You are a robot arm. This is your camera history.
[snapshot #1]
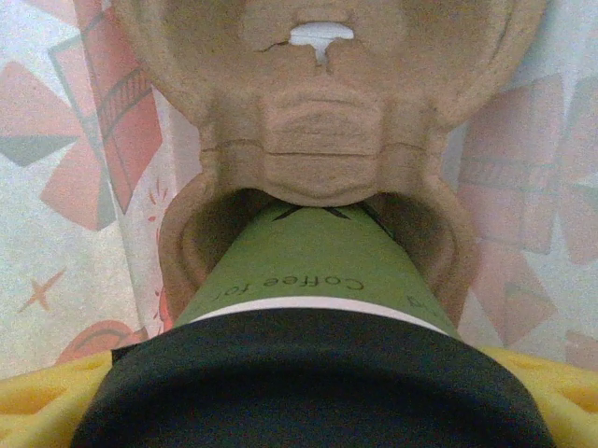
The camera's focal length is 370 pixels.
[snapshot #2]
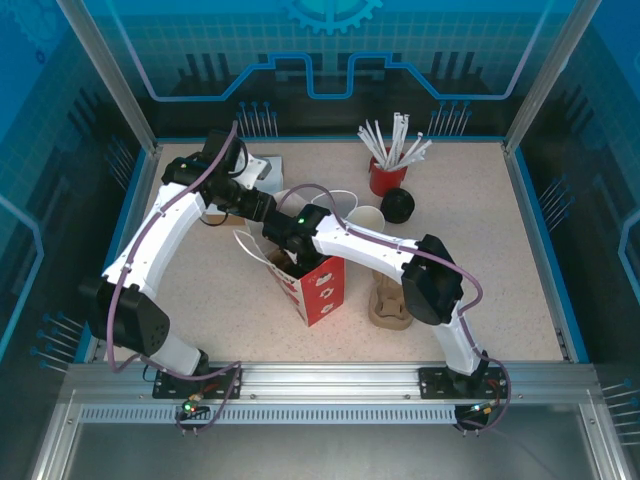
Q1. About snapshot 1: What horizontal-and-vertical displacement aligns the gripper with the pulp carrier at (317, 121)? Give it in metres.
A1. 0.003 right, 0.052 up

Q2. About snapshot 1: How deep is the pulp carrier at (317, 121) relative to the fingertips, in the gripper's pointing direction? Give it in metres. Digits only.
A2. 0.043

